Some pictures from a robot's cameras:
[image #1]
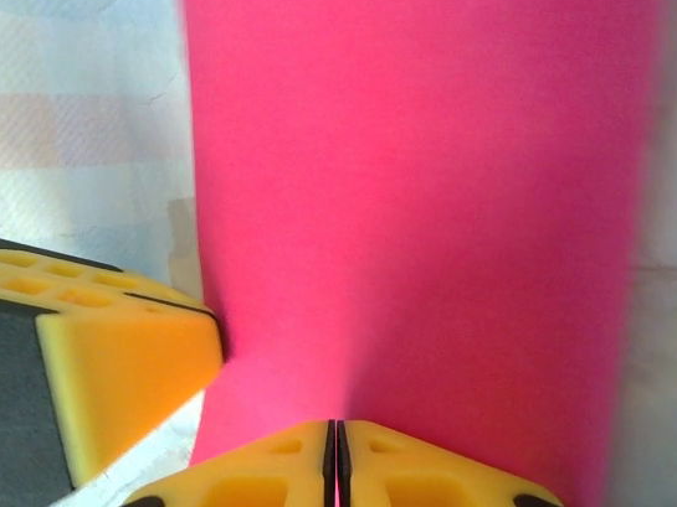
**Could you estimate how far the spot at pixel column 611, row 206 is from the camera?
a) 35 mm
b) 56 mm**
b) 56 mm

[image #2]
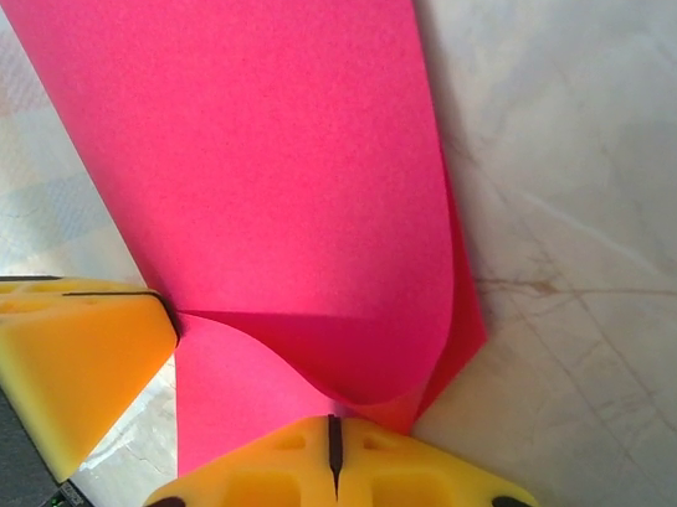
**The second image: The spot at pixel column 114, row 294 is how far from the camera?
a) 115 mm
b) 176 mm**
a) 115 mm

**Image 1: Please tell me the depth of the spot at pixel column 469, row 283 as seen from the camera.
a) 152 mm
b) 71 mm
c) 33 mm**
b) 71 mm

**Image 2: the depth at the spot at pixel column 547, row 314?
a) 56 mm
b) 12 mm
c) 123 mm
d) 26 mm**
a) 56 mm

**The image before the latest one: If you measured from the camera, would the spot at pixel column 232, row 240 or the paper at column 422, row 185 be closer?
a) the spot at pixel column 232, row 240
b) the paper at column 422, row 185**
b) the paper at column 422, row 185

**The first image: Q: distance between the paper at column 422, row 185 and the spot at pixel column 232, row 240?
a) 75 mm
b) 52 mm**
b) 52 mm

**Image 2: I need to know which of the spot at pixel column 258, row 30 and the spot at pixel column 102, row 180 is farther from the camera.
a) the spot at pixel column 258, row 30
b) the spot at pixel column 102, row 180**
b) the spot at pixel column 102, row 180

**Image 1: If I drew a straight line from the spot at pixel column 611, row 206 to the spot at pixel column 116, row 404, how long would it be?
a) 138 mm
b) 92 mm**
b) 92 mm

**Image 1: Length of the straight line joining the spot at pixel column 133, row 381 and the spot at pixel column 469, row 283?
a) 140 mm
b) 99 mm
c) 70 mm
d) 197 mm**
c) 70 mm

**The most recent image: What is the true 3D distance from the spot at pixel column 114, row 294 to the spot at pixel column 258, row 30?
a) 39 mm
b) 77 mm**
b) 77 mm

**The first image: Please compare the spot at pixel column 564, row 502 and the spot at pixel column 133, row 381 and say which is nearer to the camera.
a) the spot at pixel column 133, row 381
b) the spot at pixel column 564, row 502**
b) the spot at pixel column 564, row 502

